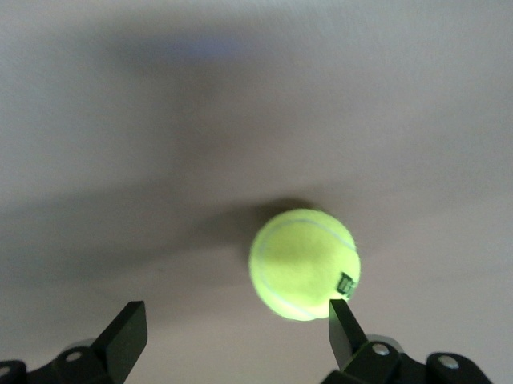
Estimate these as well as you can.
tool tip to the yellow tennis ball at x=305, y=264, distance please
=> 4.3 centimeters
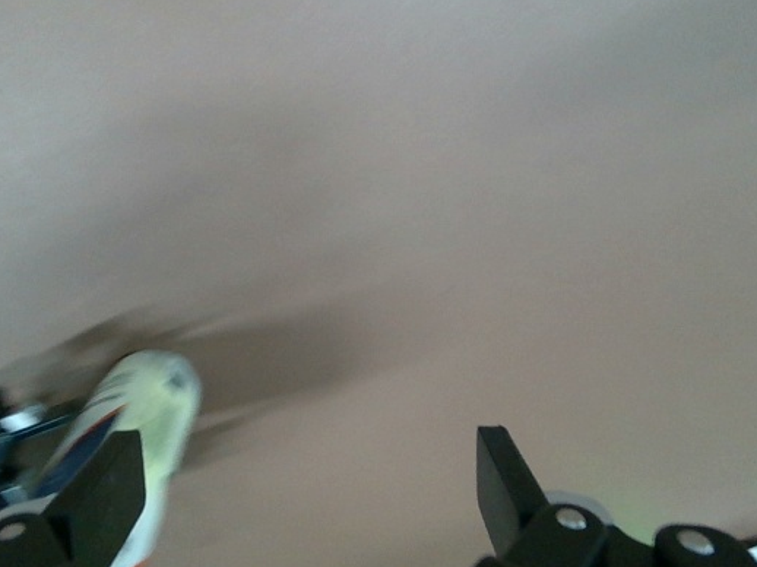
tool tip to the can at x=161, y=408, distance please
=> 26.9 centimeters
